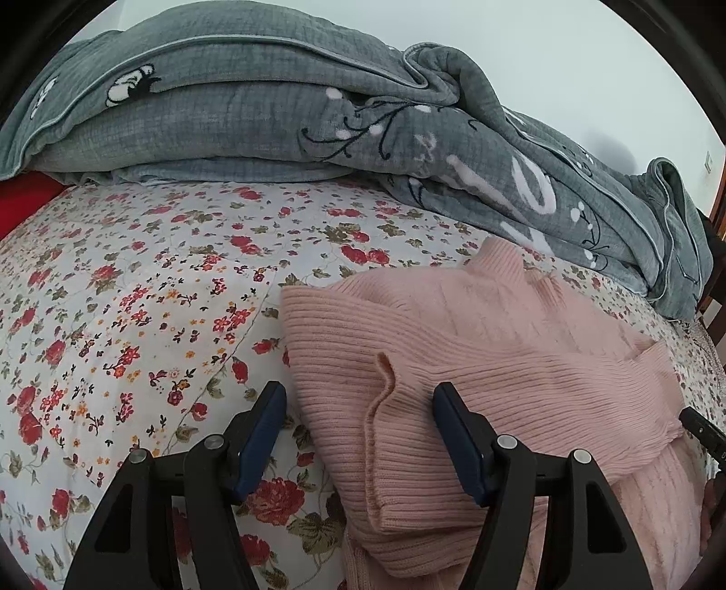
Along the optical axis, what's the offset from the point at (178, 299) to the point at (450, 181)?
[A] 15.2 centimeters
[B] 24.5 centimeters
[A] 15.2 centimeters
Tell me how far into the scene the point at (197, 107) sits, measured from the camera.
[A] 123.3 centimeters
[B] 66.7 centimeters
[C] 19.6 centimeters
[D] 36.1 centimeters
[C] 19.6 centimeters
Which has more distance from the camera: the point at (315, 316) or the point at (250, 108)?
[A] the point at (250, 108)
[B] the point at (315, 316)
[A] the point at (250, 108)
Tell me how far into the scene the point at (523, 167) sits, measured from the camera.
[A] 45.0 centimeters
[B] 26.3 centimeters
[B] 26.3 centimeters
